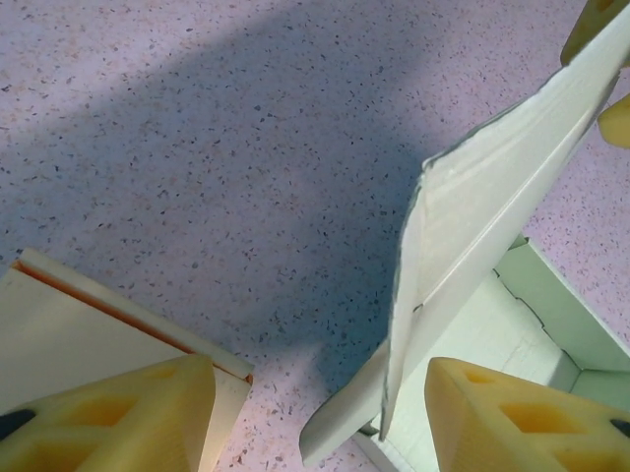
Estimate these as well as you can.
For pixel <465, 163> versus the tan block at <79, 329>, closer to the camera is pixel <465, 163>.
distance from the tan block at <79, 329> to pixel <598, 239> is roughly 14.1 inches
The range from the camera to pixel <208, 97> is 9.3 inches.
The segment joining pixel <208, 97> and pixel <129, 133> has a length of 2.1 inches.
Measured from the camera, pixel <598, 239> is 12.1 inches away.
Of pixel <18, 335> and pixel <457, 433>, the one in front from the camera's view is pixel <457, 433>.
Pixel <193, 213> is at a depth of 8.3 inches.
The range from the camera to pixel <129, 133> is 8.4 inches.
